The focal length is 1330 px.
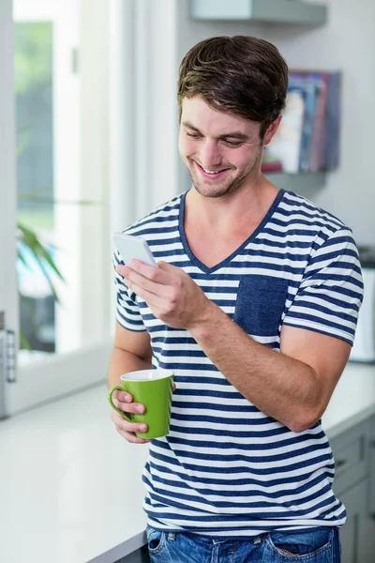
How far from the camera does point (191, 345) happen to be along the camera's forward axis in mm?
1961

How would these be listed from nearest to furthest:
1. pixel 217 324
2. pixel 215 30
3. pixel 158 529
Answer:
1. pixel 217 324
2. pixel 158 529
3. pixel 215 30

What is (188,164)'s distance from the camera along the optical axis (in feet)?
6.31

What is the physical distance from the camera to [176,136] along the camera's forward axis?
12.2ft

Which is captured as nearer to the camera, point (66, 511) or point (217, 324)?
point (217, 324)

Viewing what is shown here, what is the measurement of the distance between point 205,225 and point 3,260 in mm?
1124

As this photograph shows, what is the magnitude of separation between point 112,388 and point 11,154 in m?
1.24

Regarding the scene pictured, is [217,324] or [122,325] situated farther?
[122,325]

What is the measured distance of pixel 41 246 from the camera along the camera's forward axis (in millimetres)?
3344

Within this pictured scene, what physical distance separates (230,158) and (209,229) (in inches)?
7.0

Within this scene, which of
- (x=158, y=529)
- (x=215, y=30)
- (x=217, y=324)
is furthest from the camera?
(x=215, y=30)

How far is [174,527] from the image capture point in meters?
2.01

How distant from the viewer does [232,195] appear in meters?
2.00

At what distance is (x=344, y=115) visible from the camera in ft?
14.2

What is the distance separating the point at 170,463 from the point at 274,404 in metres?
0.28

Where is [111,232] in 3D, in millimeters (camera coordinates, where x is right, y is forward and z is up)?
(-215, 3751, 139)

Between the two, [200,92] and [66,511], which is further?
[66,511]

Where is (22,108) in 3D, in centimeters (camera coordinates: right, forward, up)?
(-40, 326, 42)

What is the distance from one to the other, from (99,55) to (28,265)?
0.65 meters

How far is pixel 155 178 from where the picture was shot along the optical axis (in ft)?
12.4

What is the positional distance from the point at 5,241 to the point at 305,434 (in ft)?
4.22

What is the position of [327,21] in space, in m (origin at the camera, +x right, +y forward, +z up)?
(0.45, 4.31, 0.84)

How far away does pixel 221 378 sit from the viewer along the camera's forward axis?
1.92 metres
